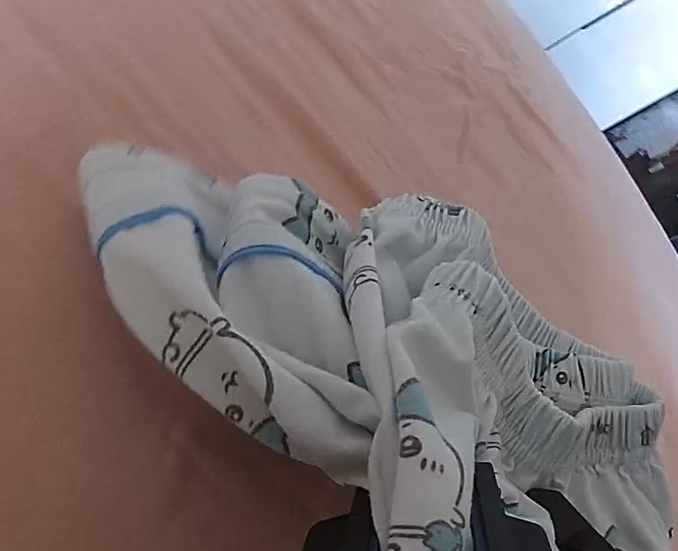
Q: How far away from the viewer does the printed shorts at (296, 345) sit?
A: 122 millimeters.
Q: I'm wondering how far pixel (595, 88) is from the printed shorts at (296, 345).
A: 1897 millimeters.
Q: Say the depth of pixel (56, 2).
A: 182 millimeters.
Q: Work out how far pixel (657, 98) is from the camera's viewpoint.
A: 1567 millimeters.
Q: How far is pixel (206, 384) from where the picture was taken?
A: 119 millimeters.
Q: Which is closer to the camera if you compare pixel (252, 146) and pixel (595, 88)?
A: Pixel (252, 146).
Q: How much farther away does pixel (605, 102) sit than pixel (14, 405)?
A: 1536 millimeters.
